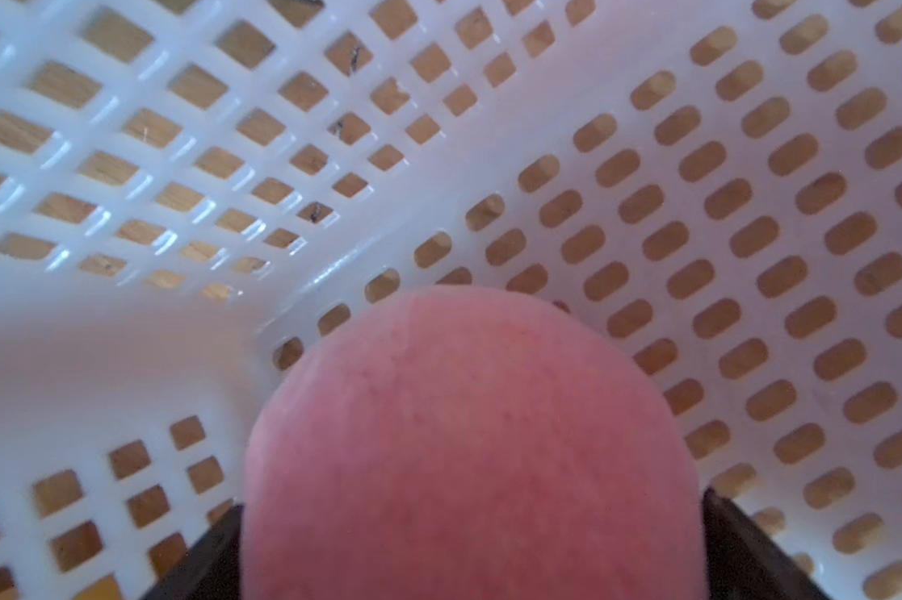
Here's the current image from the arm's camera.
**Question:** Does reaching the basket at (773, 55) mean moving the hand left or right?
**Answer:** right

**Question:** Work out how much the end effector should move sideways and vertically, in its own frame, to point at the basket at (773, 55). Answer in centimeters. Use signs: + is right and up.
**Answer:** [6.4, 6.5]

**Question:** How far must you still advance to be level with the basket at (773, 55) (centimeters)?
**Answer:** 6.1

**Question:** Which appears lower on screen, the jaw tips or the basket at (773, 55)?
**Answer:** the jaw tips

